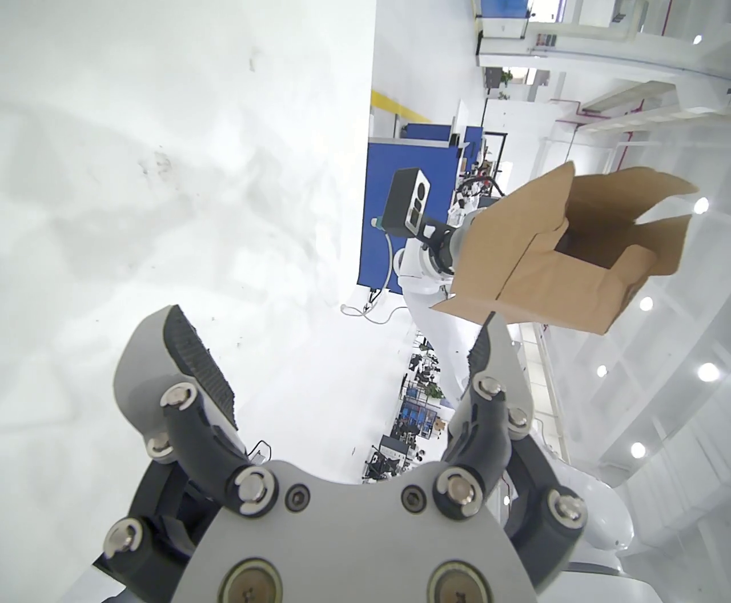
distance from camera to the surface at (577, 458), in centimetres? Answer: 582.5
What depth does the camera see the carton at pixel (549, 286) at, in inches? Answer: 6.9
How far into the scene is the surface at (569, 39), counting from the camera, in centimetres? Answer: 421.0
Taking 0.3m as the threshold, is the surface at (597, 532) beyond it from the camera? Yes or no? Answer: yes
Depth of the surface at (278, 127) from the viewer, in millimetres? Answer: 288
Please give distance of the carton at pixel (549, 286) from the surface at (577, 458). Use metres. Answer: 8.189
